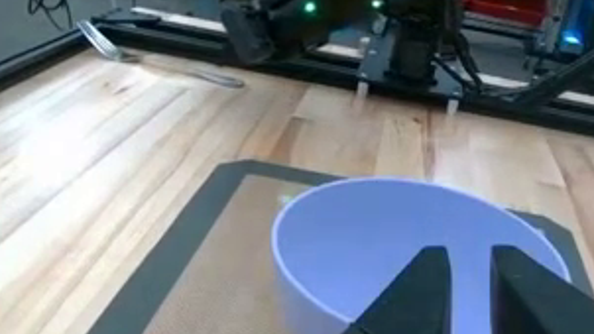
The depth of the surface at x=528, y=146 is 26.0 in.
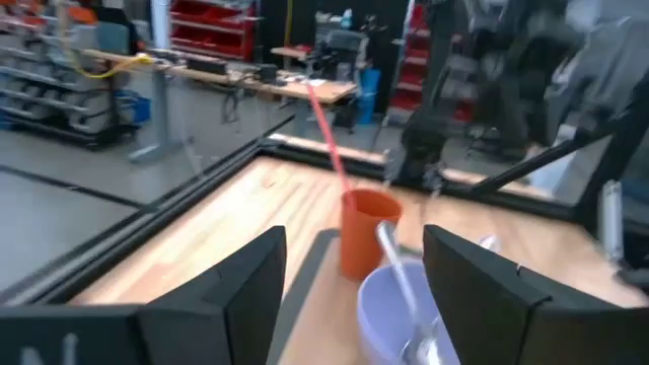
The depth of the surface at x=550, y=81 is 13.8 in.
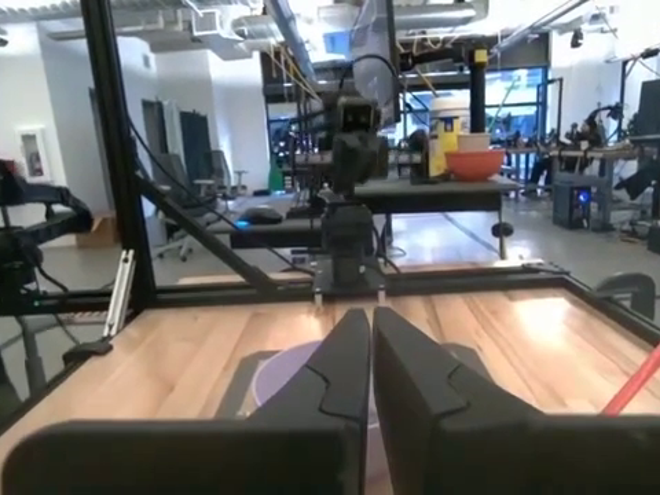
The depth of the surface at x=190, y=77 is 207.8 in.
